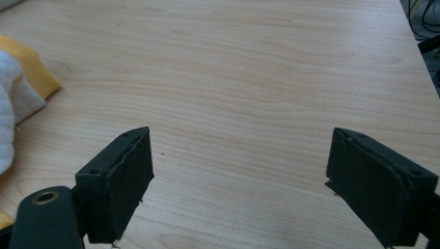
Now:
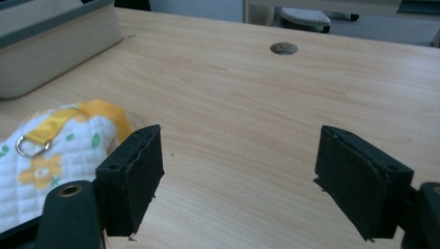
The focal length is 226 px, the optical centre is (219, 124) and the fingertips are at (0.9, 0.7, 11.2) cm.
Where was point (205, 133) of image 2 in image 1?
[142, 70]
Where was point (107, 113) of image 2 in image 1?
[6, 48]
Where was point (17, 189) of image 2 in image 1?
out of view
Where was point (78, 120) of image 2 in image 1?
out of view
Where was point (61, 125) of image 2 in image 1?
out of view
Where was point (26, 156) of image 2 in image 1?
out of view
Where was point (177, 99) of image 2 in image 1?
[109, 42]
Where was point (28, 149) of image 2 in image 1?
out of view
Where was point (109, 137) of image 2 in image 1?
[8, 72]
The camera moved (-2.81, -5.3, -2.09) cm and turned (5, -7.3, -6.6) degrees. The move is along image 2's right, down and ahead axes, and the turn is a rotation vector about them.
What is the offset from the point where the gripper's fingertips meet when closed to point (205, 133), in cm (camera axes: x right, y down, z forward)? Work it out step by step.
Match in image 1: (142, 70)
Lens distortion: small
Without the rotation = (142, 70) rotated by (-5, 7.3, 6.6) degrees = (179, 85)
Parallax in y = 85 − 133 = -48 px
Pixels from centre = 85 − 124 = -39 px
Depth = (focal length × move down − pixels from centre × move ahead) / parallax = (226 × (-5.3) − (-39) × (-2.09)) / (-48) = (-1197.8 − 81.51) / (-48) = -1279.31 / (-48) = 26.7 cm
Right of the camera = (x − centre x) × depth / focal length = (205 − 219) × 26.7 / 226 = -1.7 cm
Down from the camera = (y − centre y) × depth / focal length = (133 − 124) × 26.7 / 226 = 1.1 cm
From the fingertips = (right, down, depth) − fingertips = (-1.7, 1.1, 26.7) − (0.9, 0.7, 11.2) = (-2.6, 0.4, 15.5) cm
Between the fingers? no
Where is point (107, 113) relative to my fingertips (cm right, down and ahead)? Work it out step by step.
Match in image 1: (6, 48)
Lens distortion: small
Without the rotation = (6, 48) rotated by (-5, 7.3, 6.6) degrees = (67, 56)
Parallax in y = 56 − 113 = -57 px
Pixels from centre = 56 − 124 = -68 px
Depth = (focal length × move down − pixels from centre × move ahead) / parallax = (226 × (-5.3) − (-68) × (-2.09)) / (-57) = (-1197.8 − 142.12) / (-57) = -1339.92 / (-57) = 23.5 cm
Right of the camera = (x − centre x) × depth / focal length = (107 − 219) × 23.5 / 226 = -11.6 cm
Down from the camera = (y − centre y) × depth / focal length = (113 − 124) × 23.5 / 226 = -1.1 cm
From the fingertips = (right, down, depth) − fingertips = (-11.6, -1.1, 23.5) − (0.9, 0.7, 11.2) = (-12.5, -1.8, 12.3) cm
Between the fingers? no
